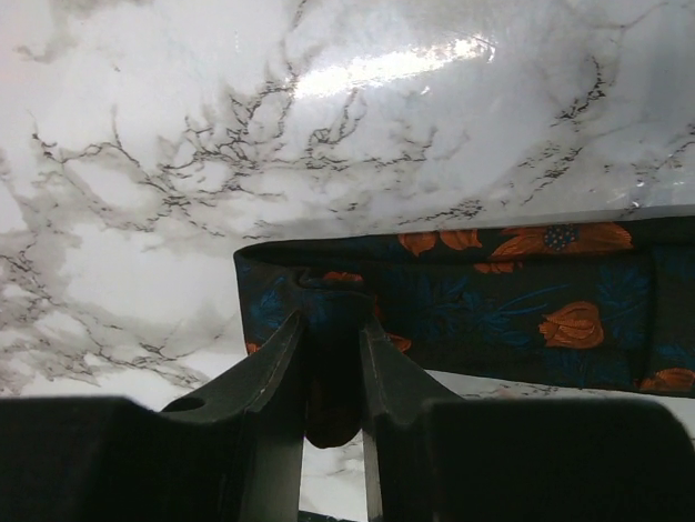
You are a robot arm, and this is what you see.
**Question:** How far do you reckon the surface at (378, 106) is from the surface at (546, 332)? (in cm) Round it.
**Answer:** The surface at (378, 106) and the surface at (546, 332) sit about 10 centimetres from each other.

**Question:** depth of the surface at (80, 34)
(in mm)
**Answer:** Relative to the camera, the surface at (80, 34) sits at a depth of 189 millimetres.

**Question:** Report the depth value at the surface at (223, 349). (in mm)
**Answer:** Measured from the camera, the surface at (223, 349) is 224 millimetres away.

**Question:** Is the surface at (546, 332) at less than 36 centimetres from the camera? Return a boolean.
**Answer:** True

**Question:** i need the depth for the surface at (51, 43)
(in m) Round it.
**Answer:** The z-distance from the camera to the surface at (51, 43) is 0.20 metres.

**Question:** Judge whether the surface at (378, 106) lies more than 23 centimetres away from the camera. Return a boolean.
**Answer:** False

